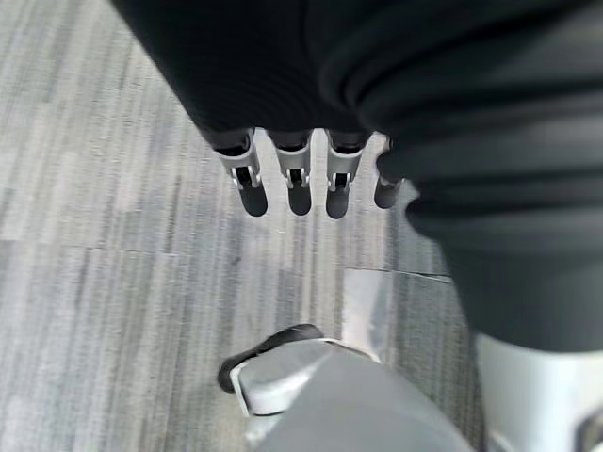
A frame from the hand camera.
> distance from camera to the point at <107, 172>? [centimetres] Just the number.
50.8
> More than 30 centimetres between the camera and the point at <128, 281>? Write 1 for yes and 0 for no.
1
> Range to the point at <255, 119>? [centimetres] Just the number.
8.2
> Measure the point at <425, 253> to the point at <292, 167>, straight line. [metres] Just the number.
0.459
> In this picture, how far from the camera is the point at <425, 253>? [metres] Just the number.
0.544
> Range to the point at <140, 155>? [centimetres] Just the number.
51.8
